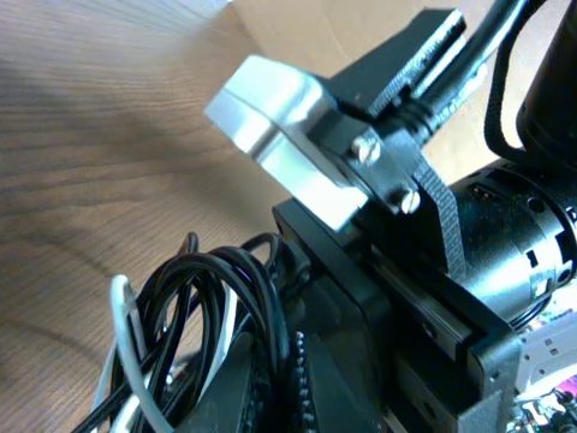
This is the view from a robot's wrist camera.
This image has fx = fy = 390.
Question: Please tell me the depth of the point at x=78, y=75 as seen from the camera. [inches] Tell me briefly.
Answer: About 12.5 in from the camera.

Question: distance from the point at x=103, y=173 to the point at x=78, y=75? [inches] Tell me briefly.
Answer: Roughly 3.9 in in a straight line.

Question: From this vantage point, how far off is the point at x=433, y=403? [inches] Tell me briefly.
Answer: Close to 4.4 in.

Question: Tell me the distance from the viewpoint to the point at x=103, y=173. [inches] Tell me briefly.
Answer: Depth: 11.3 in.

